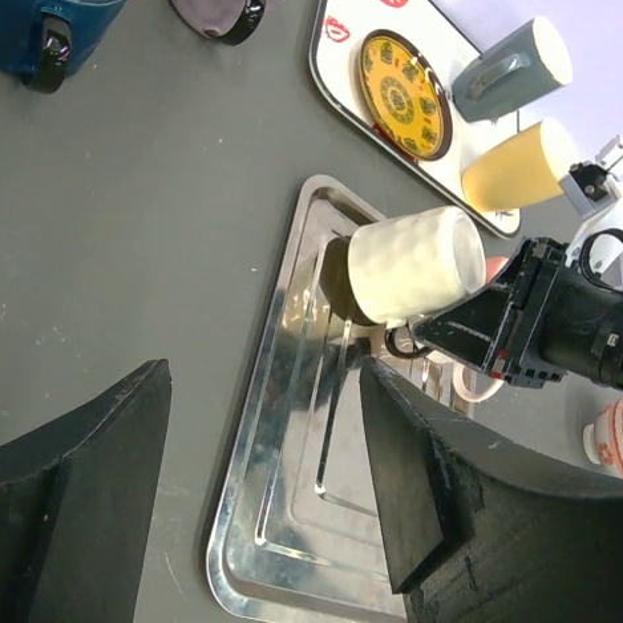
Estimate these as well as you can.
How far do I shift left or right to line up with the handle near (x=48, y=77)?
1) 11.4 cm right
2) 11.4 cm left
2
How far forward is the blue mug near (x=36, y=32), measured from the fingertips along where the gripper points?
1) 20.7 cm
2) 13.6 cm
1
